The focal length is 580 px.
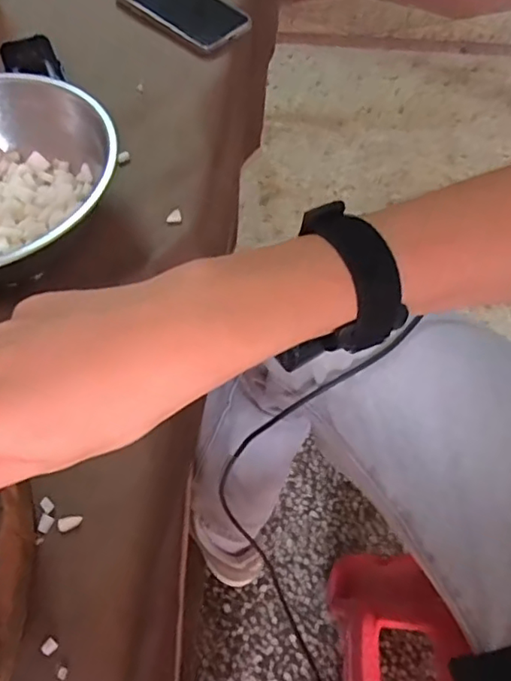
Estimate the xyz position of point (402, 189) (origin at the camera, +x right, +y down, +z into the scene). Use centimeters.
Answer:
(38.0, -39.4, 151.4)

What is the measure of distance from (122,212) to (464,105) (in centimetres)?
143.3

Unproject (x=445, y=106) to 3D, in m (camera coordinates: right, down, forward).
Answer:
(0.525, -0.648, 1.615)

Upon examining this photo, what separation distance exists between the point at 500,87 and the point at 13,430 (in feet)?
5.839

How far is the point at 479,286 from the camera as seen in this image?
10.72 inches

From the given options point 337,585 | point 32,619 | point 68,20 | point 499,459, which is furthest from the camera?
point 337,585

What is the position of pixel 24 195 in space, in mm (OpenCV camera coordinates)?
(-191, -120, 466)

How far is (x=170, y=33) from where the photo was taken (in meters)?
0.593

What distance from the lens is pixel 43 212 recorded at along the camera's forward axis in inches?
18.23

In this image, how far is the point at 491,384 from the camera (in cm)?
43.4

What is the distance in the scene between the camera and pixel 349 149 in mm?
1549

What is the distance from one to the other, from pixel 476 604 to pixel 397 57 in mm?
1652

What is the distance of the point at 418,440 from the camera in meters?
0.435

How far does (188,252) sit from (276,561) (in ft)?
2.277

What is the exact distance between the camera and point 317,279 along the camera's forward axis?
247 millimetres

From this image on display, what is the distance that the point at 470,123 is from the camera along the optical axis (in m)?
1.610

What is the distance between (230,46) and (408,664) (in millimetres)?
938

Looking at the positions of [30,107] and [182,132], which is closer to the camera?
[30,107]

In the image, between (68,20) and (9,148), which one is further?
(68,20)

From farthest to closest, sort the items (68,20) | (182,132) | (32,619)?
1. (68,20)
2. (182,132)
3. (32,619)

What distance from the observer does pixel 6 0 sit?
0.633 metres

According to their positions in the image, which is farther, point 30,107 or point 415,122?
point 415,122

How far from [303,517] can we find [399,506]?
2.120 feet
